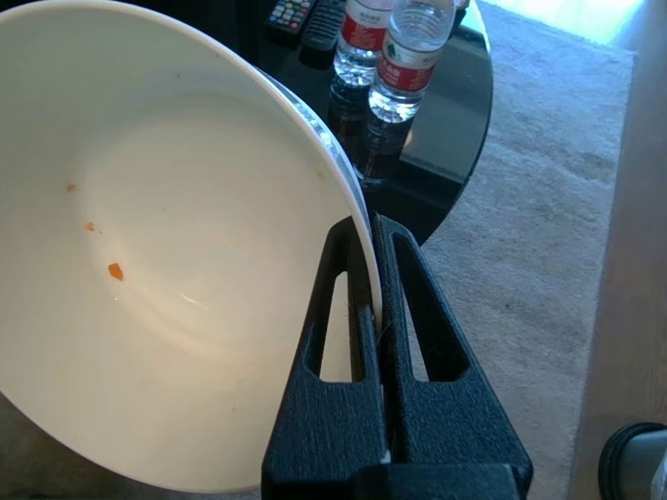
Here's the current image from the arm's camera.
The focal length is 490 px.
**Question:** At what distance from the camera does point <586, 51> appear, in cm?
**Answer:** Its depth is about 139.2 centimeters.

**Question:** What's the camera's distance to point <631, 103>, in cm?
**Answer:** Estimated at 132.8 centimeters.

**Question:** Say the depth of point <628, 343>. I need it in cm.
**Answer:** Close to 100.9 centimeters.

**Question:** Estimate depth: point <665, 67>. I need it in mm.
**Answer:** Roughly 1411 millimeters.

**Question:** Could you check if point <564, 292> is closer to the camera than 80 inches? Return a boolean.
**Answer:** true

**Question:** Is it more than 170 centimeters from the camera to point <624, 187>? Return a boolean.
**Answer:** false

